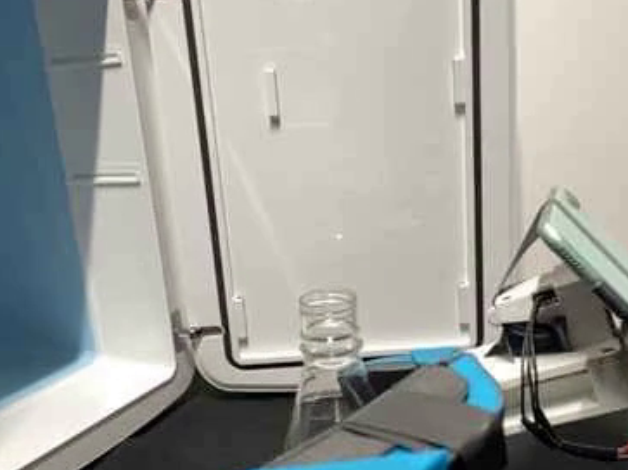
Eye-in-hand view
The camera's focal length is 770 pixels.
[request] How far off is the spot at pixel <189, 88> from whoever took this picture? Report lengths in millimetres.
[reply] 604 millimetres
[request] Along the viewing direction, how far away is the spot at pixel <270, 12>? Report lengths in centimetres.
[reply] 58.9 centimetres
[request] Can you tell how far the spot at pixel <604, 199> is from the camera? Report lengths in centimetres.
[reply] 71.6 centimetres
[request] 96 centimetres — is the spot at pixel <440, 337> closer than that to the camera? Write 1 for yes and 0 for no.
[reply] 1
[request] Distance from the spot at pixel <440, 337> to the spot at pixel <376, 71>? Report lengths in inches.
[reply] 8.6 inches
